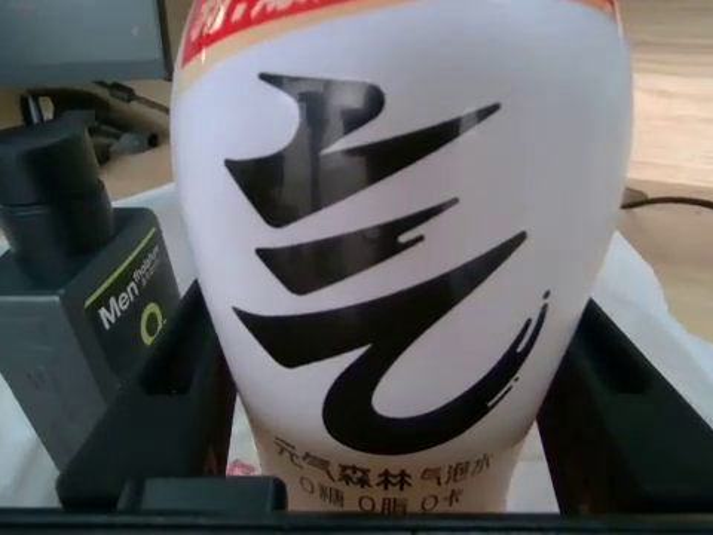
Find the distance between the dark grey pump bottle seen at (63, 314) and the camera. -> 13.0 cm
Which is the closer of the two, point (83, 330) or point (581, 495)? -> Point (581, 495)
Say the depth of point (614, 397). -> 8.2 cm
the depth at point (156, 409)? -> 7.8 cm
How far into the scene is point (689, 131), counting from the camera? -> 34.4 cm
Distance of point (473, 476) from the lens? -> 8.6 cm
